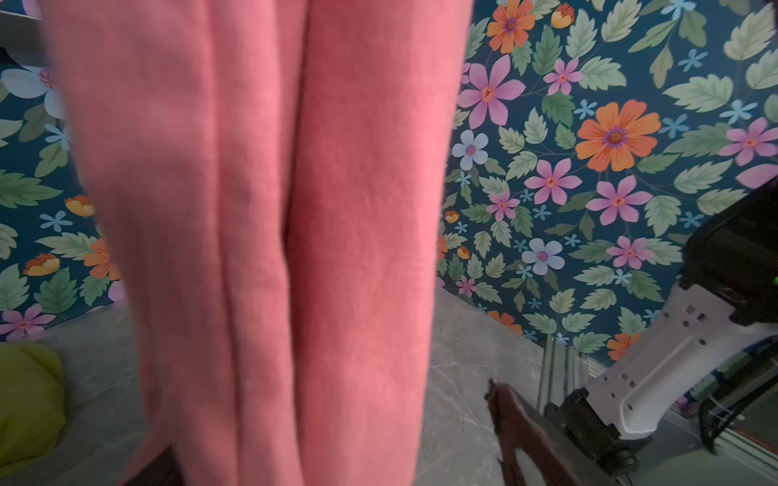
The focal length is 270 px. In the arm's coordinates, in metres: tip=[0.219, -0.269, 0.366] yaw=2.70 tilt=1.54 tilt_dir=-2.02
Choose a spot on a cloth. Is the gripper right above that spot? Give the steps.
Cloth: pixel (260, 118)
Where the gripper would land: (371, 402)
Error right in the picture ≈ -0.036 m
Error up in the picture ≈ -0.007 m (measured in the arm's xy plane; from this camera angle, the point appears above the landing spot)
Picture right, in the arm's axes = (cos(yaw), sin(yaw)) = (cos(2.70), sin(2.70)) = (-0.904, 0.427)
Picture up, in the arm's axes = (-sin(yaw), cos(yaw)) = (-0.427, -0.904)
Move = error right · picture right + error up · picture up = -0.036 · (-0.904, 0.427) + (-0.007) · (-0.427, -0.904) = (0.036, -0.009) m
Goal = tip + move = (0.219, -0.269) + (0.036, -0.009) = (0.255, -0.278) m
Length of the move = √(0.036² + (-0.009)²) = 0.037 m
Lined up (within 0.02 m)? 0.037 ≥ 0.02, so no
